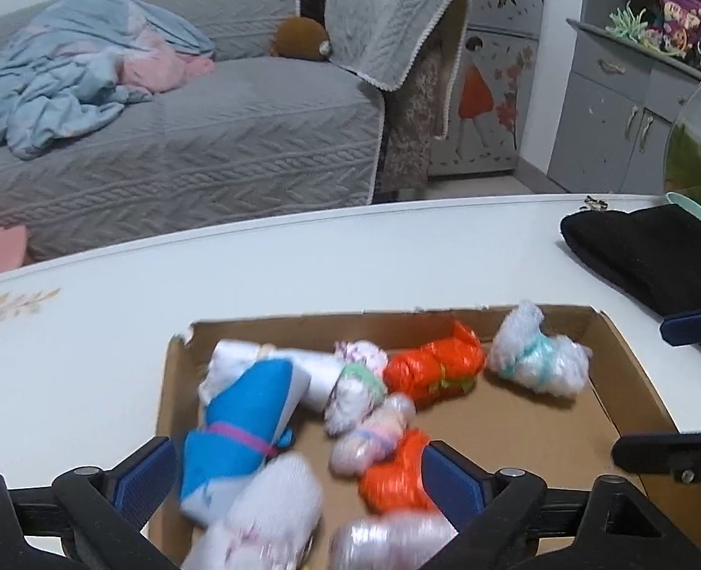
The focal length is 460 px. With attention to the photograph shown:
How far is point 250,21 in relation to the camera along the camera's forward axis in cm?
134.5

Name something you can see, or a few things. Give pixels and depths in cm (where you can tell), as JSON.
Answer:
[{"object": "shallow cardboard box", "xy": [632, 374], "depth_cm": 28.5}, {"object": "grey sofa", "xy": [155, 139], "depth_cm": 96.6}, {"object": "black cloth", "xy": [656, 250], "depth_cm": 41.6}, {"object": "teal band", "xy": [539, 352]}]

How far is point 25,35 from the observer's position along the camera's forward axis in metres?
0.95

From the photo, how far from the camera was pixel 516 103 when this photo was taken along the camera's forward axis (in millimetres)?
1530

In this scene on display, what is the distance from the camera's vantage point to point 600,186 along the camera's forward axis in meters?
1.35

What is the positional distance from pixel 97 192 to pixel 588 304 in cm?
101.7

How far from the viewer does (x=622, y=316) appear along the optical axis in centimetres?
40.7

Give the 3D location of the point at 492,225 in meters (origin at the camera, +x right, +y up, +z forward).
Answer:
(0.163, 0.070, 0.511)

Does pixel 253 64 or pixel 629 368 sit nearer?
pixel 629 368

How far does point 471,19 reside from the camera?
1270 mm

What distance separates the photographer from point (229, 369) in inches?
10.80

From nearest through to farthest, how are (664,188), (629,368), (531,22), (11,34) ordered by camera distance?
(629,368) → (664,188) → (11,34) → (531,22)

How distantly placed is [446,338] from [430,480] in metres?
0.20

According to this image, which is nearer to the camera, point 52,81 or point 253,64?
point 52,81

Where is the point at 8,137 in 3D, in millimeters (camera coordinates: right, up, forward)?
(-806, 387, 852)

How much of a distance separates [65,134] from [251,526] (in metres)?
1.03

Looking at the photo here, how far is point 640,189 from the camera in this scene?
3.931 feet

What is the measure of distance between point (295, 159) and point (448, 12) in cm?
56.6
